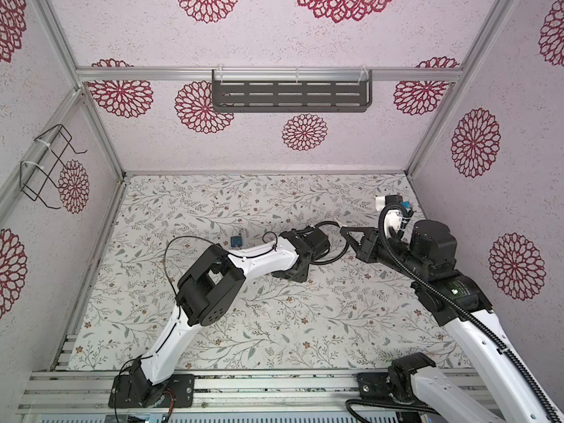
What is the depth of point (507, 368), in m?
0.43
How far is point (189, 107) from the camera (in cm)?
105.3
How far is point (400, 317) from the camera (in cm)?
87.4
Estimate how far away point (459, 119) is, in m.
1.00
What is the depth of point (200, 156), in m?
1.22
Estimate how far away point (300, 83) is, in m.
0.95
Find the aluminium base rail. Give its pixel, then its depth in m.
(240, 393), 0.766 m
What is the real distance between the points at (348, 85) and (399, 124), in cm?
26.8
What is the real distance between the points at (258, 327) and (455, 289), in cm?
51.7
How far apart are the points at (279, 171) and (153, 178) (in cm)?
50.6
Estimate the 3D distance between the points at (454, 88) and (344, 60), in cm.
36.9
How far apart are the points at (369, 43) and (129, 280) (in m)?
1.01
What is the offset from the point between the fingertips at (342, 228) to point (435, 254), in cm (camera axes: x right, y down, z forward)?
9.9, 2.5, -19.4
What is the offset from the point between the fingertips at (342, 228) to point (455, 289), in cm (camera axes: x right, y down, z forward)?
12.3, 8.1, -20.7
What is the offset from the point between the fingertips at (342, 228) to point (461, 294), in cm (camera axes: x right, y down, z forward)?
13.1, 8.8, -21.1
